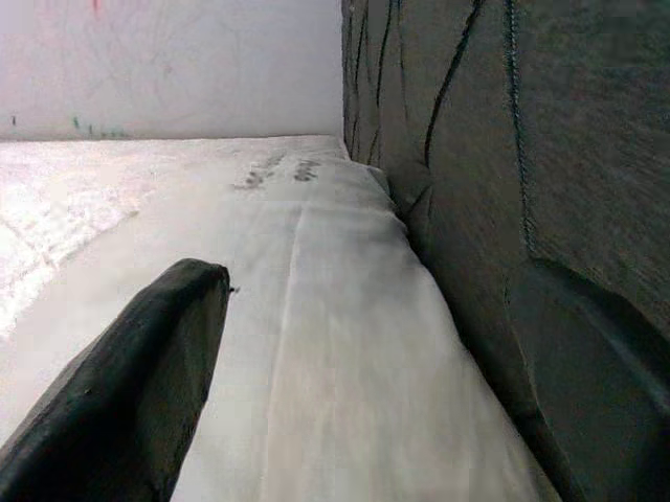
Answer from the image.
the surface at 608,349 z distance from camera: 6.6 cm
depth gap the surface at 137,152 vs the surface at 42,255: 57.0 cm
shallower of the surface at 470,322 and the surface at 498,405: The surface at 498,405
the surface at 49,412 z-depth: 5.4 cm
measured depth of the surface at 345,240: 28.6 cm
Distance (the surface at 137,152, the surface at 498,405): 121.4 cm
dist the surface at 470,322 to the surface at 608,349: 20.8 cm
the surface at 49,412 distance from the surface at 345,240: 23.7 cm
